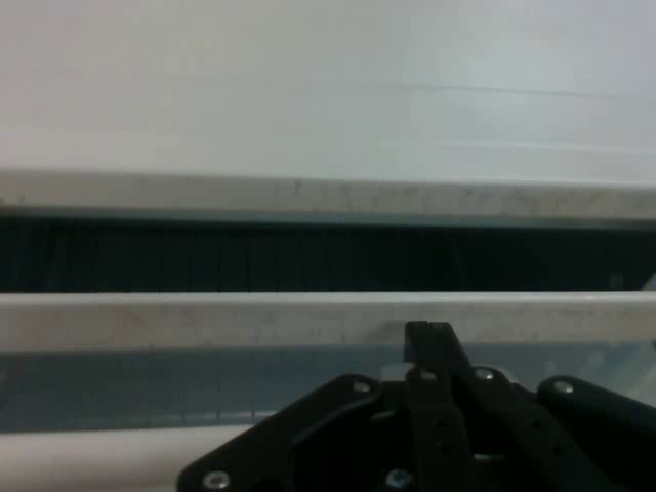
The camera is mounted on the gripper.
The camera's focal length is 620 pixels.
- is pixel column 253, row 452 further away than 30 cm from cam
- No.
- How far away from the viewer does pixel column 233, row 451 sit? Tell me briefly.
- Depth: 11 cm.
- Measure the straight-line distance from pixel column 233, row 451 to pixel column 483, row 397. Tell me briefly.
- I get 5 cm.
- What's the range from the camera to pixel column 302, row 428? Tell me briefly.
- It's about 12 cm away.
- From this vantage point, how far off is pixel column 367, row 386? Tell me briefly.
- Somewhere near 13 cm.
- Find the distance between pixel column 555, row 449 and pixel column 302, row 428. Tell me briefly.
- Roughly 4 cm.
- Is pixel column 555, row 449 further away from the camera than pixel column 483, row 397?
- No.
